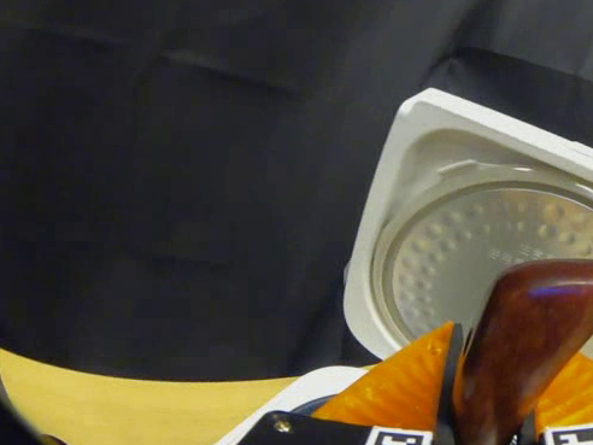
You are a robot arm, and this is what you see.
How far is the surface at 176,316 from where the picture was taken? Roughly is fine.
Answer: It's roughly 0.98 metres from the lens.
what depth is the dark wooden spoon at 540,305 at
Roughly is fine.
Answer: It's about 0.06 metres away.
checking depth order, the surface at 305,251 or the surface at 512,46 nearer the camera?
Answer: The surface at 512,46 is in front.
